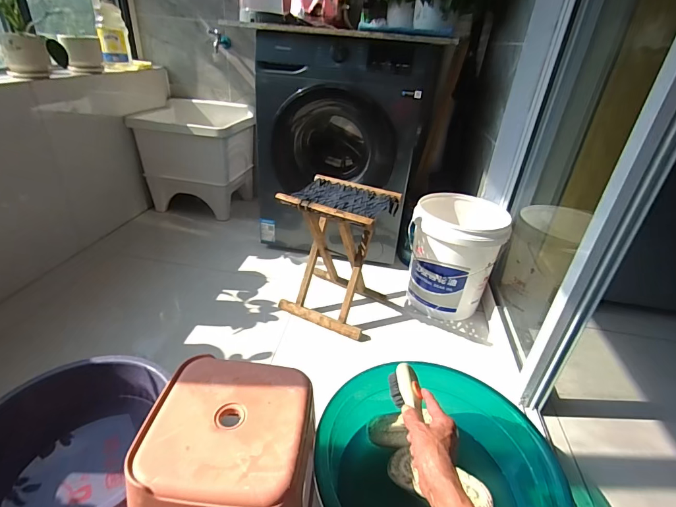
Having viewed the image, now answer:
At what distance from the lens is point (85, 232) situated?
156.9cm

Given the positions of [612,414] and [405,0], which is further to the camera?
[405,0]

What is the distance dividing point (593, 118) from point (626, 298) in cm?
80.5

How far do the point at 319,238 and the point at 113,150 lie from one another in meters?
1.120

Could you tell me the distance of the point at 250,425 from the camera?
22.84 inches

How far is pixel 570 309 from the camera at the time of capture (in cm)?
82.7

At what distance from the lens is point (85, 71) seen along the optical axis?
1518 mm

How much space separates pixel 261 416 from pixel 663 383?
1.660 metres

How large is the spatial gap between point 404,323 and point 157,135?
1364 mm

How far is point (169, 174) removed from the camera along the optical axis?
5.830 ft

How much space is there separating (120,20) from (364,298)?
160.3 centimetres

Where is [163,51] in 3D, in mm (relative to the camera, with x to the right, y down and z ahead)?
(-901, -1043, 1904)

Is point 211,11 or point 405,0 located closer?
point 405,0

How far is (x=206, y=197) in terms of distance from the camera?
1.810 meters

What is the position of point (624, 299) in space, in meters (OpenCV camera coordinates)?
(1.173, 0.190, 1.511)

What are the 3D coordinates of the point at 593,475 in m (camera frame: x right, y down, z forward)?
(0.591, 0.515, 0.857)

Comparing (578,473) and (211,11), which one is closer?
(578,473)

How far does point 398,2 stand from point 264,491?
1.620 metres

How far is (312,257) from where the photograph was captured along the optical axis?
125.8cm

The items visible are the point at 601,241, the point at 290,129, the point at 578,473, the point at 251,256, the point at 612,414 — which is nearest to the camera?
the point at 601,241

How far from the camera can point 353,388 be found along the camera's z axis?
80.4cm

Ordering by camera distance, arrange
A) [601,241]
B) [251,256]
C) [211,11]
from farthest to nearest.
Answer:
[211,11], [251,256], [601,241]

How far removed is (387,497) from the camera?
744 millimetres
